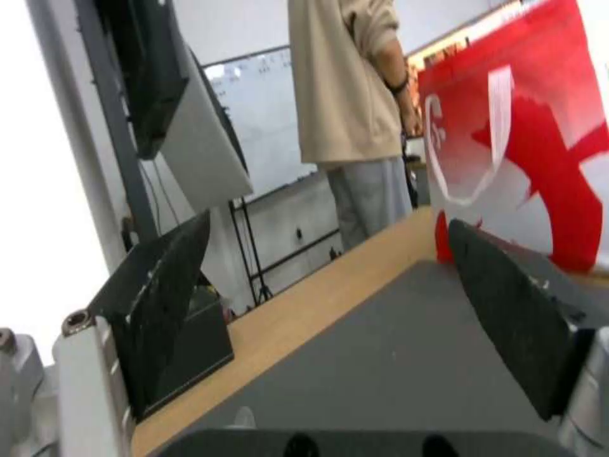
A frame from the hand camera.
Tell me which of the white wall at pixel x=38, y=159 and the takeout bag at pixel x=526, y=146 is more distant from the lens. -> the white wall
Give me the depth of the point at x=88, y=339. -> 2.7 inches
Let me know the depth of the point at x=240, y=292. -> 121.7 inches
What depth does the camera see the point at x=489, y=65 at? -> 15.9 inches
